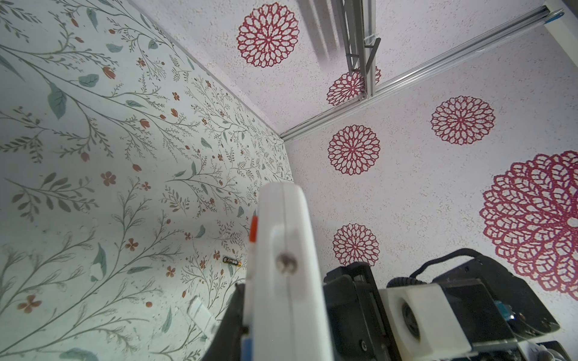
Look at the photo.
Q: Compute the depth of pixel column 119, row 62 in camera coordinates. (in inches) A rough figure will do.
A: 12 in, roughly.
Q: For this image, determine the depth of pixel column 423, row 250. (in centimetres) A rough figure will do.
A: 70 cm, roughly.
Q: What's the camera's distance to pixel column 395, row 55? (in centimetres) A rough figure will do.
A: It's roughly 68 cm from the lens.
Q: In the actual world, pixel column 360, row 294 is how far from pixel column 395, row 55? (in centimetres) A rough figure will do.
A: approx 78 cm
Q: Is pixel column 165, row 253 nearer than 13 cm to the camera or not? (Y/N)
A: N
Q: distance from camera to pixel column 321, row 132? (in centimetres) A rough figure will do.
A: Depth: 94 cm.
